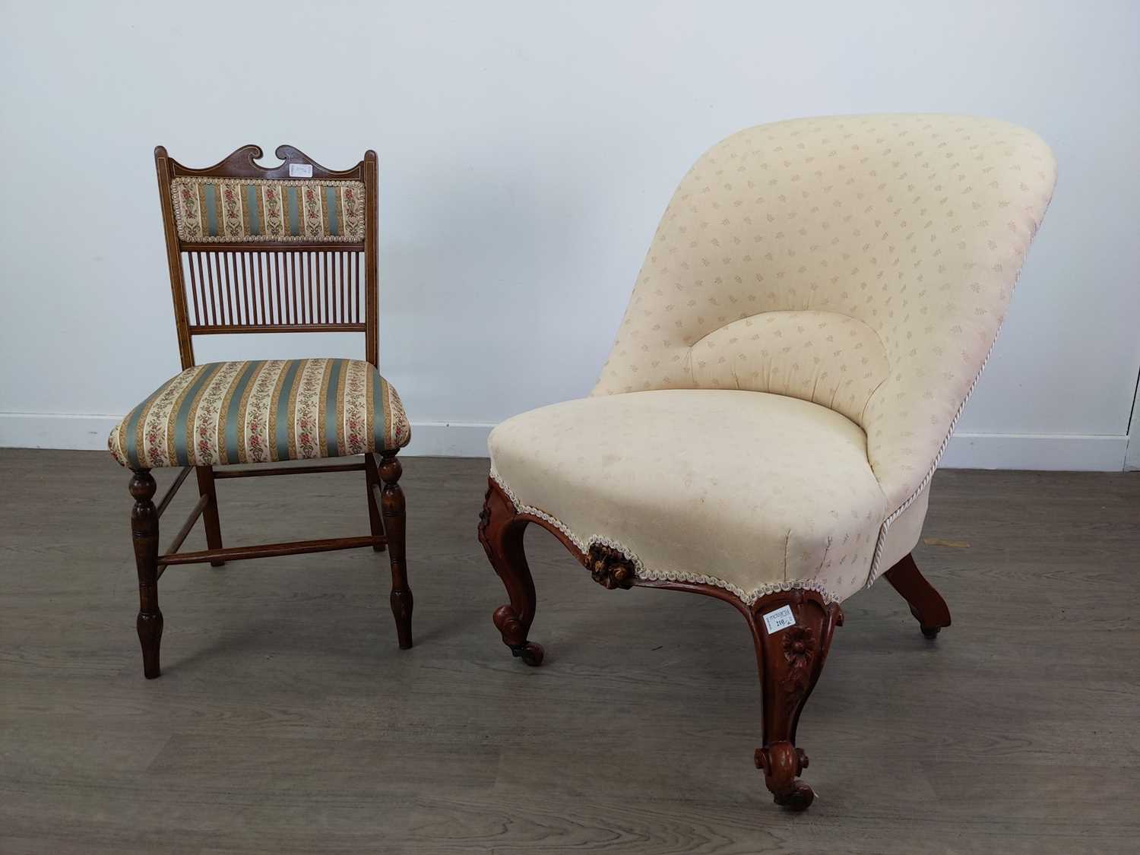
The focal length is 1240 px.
the wooden spindle back width, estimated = 1.1ft
further back: the upholstered seat cushion at 704,486 or the wooden spindle back = the wooden spindle back
the wooden spindle back at 270,248 to the upholstered seat cushion at 704,486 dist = 2.9ft
the wooden chair frame at 267,314 camera depth = 6.8ft
the wooden chair frame at 267,314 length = 2.8ft
